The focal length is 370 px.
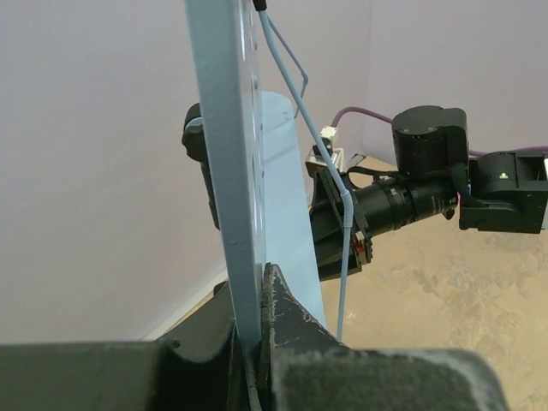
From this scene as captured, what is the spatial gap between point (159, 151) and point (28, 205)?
0.190 meters

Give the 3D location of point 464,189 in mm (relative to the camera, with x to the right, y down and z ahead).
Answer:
(192, -16, 365)

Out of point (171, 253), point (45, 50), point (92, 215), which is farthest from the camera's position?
point (171, 253)

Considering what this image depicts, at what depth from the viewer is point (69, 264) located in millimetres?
539

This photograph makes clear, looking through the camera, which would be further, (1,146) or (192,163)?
(192,163)

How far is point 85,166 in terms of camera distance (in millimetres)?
499

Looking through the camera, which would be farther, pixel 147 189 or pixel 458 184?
pixel 147 189

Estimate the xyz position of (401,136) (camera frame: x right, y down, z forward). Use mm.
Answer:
(124, -67, 357)

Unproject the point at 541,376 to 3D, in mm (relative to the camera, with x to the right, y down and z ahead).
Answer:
(431, 275, 577)

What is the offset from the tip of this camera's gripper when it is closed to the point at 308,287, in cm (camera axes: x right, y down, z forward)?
(2.8, 2.8, 9.3)

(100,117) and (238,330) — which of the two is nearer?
(238,330)

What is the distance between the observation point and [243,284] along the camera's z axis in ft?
0.254

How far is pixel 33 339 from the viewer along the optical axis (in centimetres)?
54.5

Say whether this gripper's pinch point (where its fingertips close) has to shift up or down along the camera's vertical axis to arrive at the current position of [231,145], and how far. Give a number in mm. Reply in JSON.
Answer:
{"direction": "up", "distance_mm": 35}

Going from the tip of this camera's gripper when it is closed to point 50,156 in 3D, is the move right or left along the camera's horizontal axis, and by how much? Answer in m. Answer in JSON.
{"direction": "left", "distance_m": 0.275}

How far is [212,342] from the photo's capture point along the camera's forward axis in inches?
2.83

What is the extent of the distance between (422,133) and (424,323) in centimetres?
44.7

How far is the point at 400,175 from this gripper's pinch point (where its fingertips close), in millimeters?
294

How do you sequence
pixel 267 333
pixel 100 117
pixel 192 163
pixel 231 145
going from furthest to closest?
pixel 192 163
pixel 100 117
pixel 267 333
pixel 231 145

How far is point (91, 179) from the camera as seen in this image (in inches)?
20.16

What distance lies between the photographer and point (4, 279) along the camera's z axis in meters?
0.480

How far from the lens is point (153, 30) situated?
1.615ft

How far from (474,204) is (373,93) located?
655 mm

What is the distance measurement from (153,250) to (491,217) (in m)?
0.520

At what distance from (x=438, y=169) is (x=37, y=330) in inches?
23.24

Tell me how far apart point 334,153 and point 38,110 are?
0.353 m

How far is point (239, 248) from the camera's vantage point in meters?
0.072
